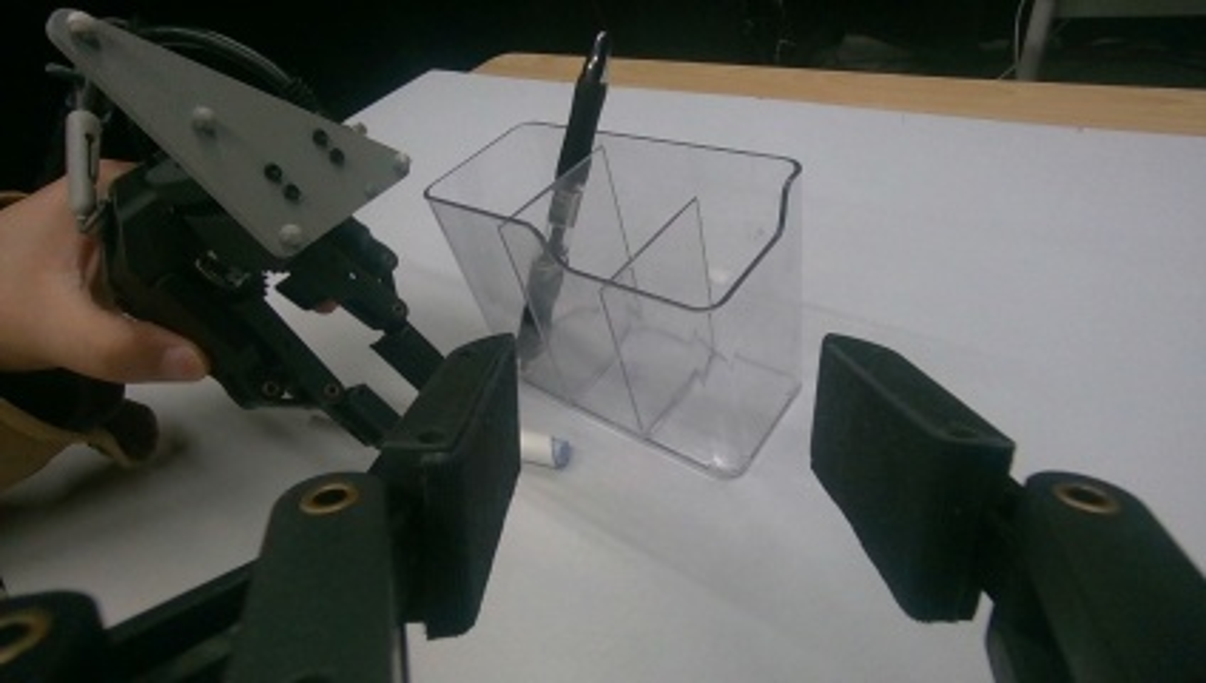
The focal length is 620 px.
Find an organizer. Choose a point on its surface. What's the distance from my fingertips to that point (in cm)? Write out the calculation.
Where the fingertips would meet: pixel (651, 377), depth ≈ 11.2 cm
Organizer: pixel (647, 305), depth ≈ 18.7 cm
Ahead = object depth - fingertip depth = 18.7 - 11.2 = 7.5 cm
Right of the fingertips ≈ 0.5 cm
Down from the fingertips ≈ -1.7 cm
Distance = sqrt(ahead^2 + right^2 + down^2) = sqrt(7.5^2 + 0.5^2 + (-1.7)^2) = 7.7 cm
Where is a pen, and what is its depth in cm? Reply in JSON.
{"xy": [547, 274], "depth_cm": 21.2}
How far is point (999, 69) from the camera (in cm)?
163.6
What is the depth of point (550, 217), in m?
0.23
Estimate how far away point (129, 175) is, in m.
0.19
